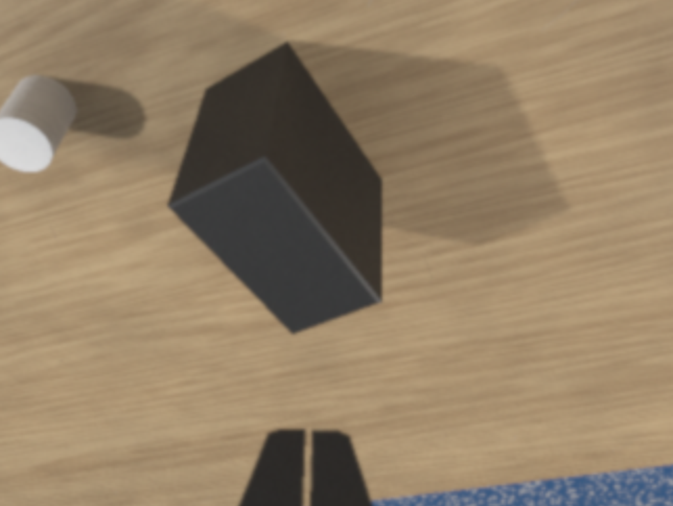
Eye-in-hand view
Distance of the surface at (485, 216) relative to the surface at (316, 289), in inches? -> 3.6 in
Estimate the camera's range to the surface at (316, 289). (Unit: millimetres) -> 213 mm
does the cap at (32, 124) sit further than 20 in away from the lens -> no
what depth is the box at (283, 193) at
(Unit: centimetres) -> 18.8 cm
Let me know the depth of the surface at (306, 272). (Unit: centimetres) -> 20.8 cm
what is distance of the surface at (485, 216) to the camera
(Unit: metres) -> 0.273 m
